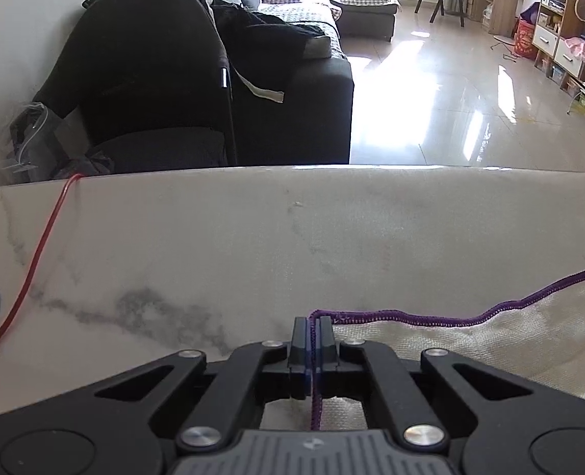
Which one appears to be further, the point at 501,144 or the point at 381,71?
the point at 381,71

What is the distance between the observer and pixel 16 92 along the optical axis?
0.680 meters

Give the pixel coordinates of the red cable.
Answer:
(40, 249)

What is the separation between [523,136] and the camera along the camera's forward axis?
1.757 meters

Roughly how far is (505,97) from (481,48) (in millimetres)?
1115

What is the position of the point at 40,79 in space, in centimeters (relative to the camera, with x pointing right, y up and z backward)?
(-66.1, 40.4, -76.1)

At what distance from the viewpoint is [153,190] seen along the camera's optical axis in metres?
0.290

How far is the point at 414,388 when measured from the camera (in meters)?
0.075

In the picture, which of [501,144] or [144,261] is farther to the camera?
[501,144]

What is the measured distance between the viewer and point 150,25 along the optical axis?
748mm

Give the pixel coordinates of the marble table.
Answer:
(323, 230)

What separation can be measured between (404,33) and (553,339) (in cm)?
345.4

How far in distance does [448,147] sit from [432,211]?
159.0 centimetres

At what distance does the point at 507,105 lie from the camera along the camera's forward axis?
6.597ft

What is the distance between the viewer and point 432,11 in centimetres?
355.8

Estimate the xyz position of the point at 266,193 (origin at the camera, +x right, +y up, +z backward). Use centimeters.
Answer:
(-2.0, 3.3, -28.2)

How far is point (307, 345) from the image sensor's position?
0.379 feet

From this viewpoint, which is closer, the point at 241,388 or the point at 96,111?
the point at 241,388

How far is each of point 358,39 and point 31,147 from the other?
2746 mm
